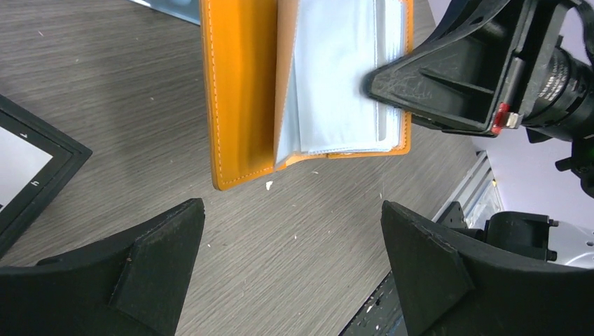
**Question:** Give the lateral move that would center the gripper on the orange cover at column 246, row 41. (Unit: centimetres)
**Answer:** left: 1.8 centimetres

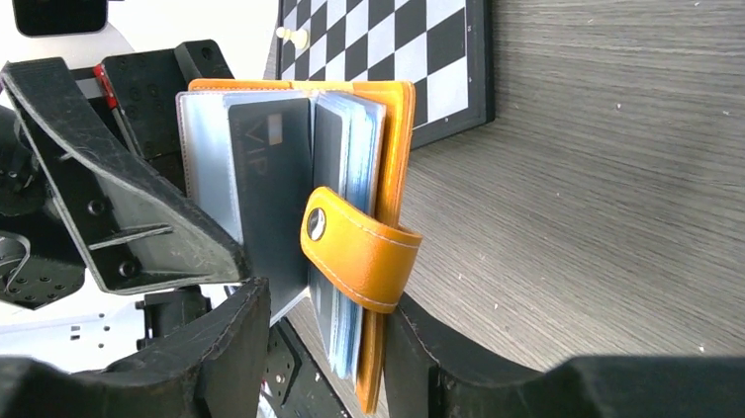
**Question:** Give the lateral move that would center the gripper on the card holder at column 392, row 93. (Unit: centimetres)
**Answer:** right: 1.9 centimetres

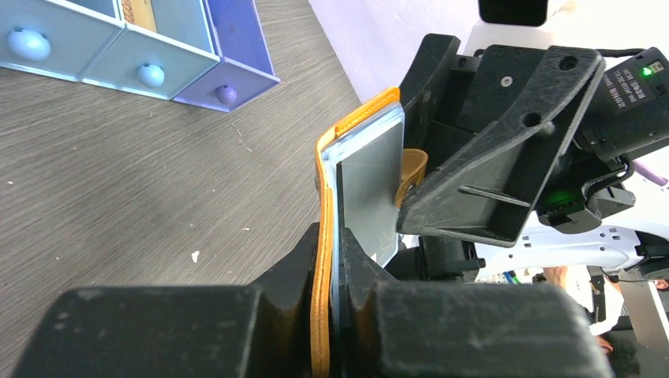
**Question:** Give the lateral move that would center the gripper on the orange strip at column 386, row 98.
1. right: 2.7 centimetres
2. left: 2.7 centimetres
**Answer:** 1

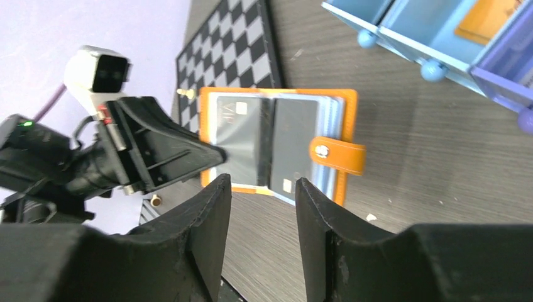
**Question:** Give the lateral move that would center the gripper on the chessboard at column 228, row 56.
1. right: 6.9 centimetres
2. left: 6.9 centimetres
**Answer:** 2

